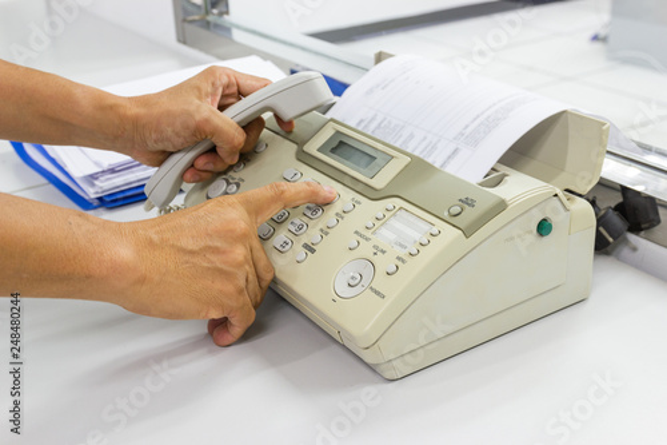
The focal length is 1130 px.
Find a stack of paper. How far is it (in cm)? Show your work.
Location: (114, 166)
Edge pixels: (58, 187), (255, 56)
Span in the image = sqrt((255 - 58)^2 + (187 - 56)^2) = 237 px
Physical span ≈ 23.8 cm
Depth = focal length * physical span / span in the image = 1130 * 23.8 / 237 = 113.5 cm
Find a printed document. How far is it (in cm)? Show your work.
Location: (442, 112)
Edge pixels: (340, 99), (564, 110)
Span in the image = sqrt((564 - 340)^2 + (110 - 99)^2) = 224 px
Physical span ≈ 19.1 cm
Depth = focal length * physical span / span in the image = 1130 * 19.1 / 224 = 96.4 cm
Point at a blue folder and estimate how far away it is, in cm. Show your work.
Location: (70, 183)
Edge pixels: (12, 146), (143, 199)
Span in the image = sqrt((143 - 12)^2 + (199 - 146)^2) = 141 px
Physical span ≈ 14.5 cm
Depth = focal length * physical span / span in the image = 1130 * 14.5 / 141 = 116.2 cm
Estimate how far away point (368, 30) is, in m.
1.55
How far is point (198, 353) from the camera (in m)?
0.89
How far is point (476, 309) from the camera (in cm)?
85.7
